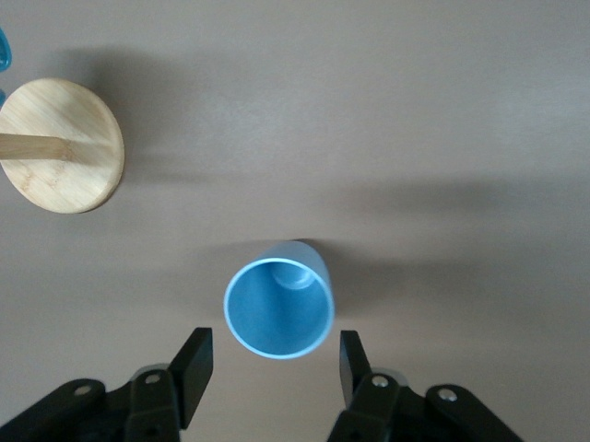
[INFO] the surface at 444,316 depth value: 351 millimeters
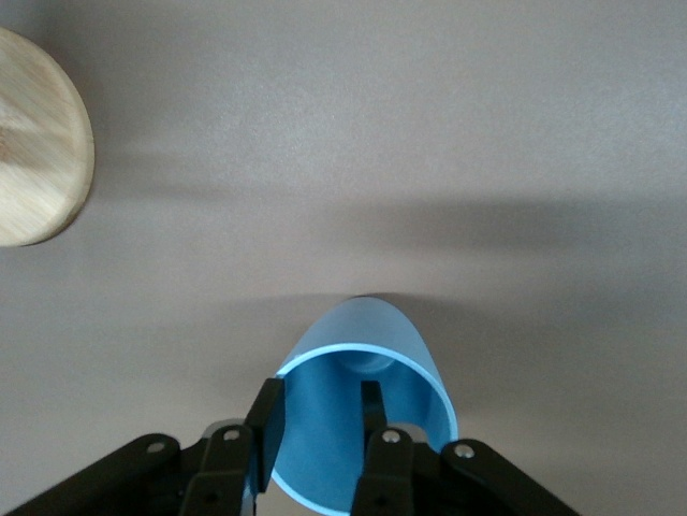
[INFO] the surface at 573,146 depth value: 229 millimeters
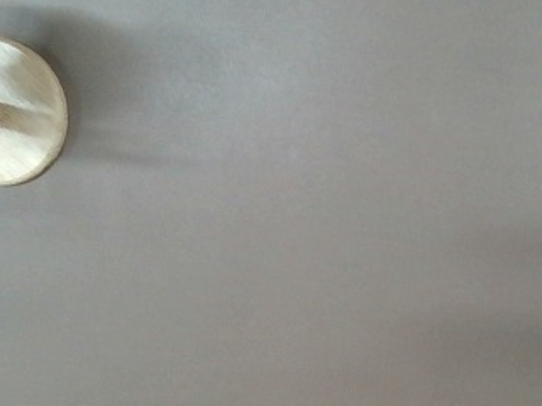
[INFO] the surface at 400,26 depth value: 574 millimeters
